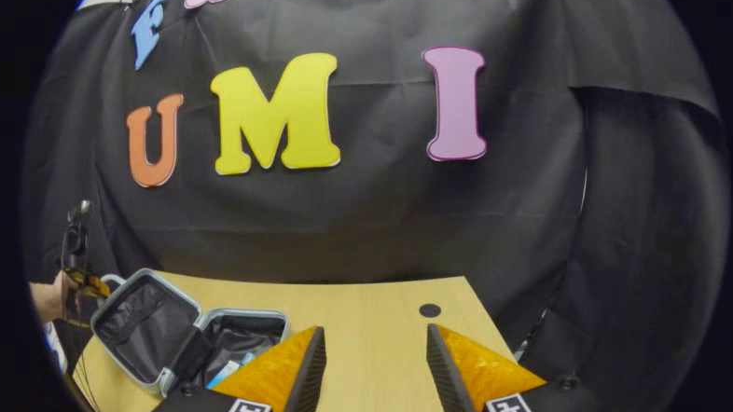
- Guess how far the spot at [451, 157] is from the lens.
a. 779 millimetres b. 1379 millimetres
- a
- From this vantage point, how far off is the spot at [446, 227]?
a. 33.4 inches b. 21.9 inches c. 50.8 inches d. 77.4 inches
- a
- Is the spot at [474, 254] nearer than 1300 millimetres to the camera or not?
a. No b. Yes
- b
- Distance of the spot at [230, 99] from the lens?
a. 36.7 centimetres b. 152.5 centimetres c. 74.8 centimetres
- c
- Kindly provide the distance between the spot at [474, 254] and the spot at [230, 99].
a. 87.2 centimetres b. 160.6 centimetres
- a
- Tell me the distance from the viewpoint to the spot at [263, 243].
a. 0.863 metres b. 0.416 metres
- a
